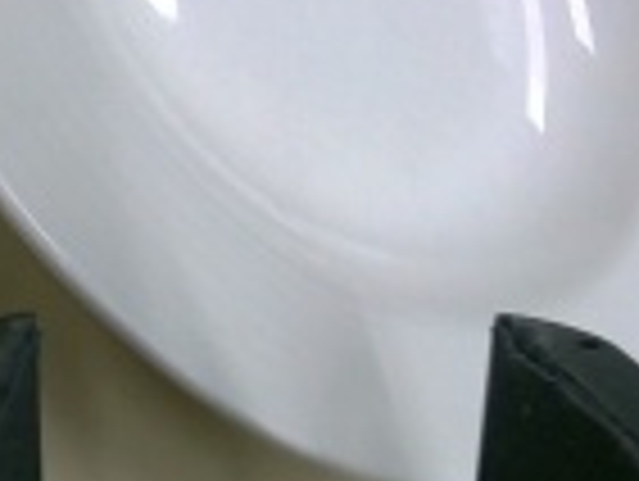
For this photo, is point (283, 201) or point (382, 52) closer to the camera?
point (283, 201)

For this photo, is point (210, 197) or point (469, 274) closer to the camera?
point (210, 197)

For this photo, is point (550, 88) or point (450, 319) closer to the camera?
point (450, 319)

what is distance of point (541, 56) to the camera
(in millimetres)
227

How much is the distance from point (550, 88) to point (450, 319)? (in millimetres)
71

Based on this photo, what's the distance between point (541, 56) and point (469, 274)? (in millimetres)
62

